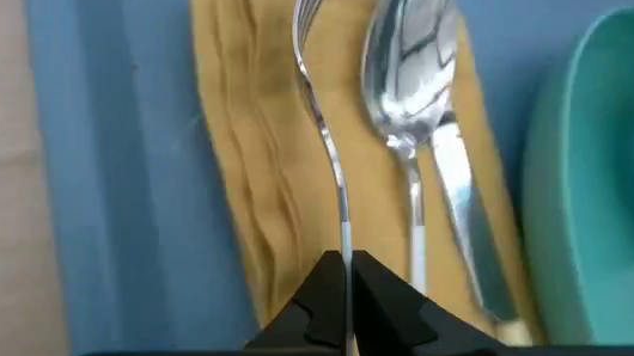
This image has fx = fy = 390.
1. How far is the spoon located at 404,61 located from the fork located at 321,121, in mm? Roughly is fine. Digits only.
38
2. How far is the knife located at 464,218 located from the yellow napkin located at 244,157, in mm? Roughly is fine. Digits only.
82
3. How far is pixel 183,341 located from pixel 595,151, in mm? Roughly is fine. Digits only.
210
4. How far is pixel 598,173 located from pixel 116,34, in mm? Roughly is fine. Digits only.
221
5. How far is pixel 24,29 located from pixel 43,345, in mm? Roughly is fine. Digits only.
82
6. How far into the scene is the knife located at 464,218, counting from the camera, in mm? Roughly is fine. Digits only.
140
